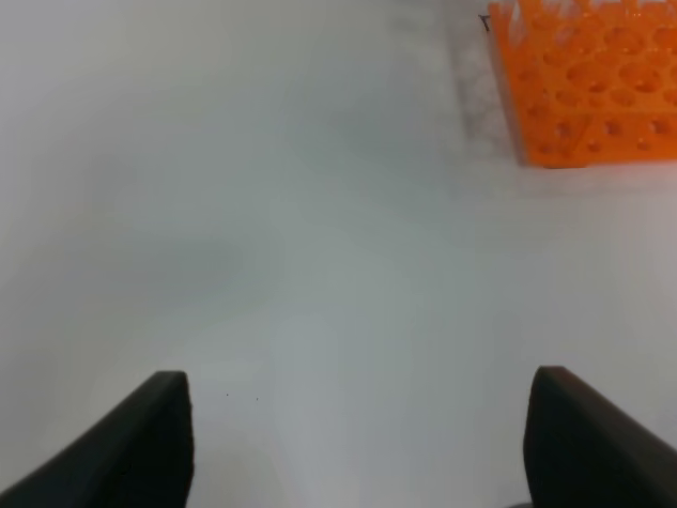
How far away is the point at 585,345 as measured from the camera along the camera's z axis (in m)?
0.388

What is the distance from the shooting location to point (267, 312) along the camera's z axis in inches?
15.44

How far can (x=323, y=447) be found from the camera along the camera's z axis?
351 mm

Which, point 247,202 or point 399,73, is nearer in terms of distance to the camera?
point 247,202

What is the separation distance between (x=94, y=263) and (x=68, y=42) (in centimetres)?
20.8

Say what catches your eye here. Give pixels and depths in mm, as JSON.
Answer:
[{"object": "rack", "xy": [595, 82], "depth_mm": 430}]

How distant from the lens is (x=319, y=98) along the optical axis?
48.7 centimetres

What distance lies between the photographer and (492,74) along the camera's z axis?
1.657 feet

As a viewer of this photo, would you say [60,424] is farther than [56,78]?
No

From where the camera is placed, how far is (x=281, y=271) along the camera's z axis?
408mm

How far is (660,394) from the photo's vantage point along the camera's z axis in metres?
0.373

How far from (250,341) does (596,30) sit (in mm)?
315

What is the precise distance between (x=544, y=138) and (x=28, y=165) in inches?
13.86

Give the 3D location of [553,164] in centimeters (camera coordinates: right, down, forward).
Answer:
(14.7, -6.1, 44.6)

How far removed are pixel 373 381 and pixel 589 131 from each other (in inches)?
8.43

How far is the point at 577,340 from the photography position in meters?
0.389

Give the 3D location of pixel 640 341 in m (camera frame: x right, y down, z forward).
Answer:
(0.179, 0.052, 0.390)

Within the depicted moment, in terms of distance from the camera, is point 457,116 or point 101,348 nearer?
point 101,348
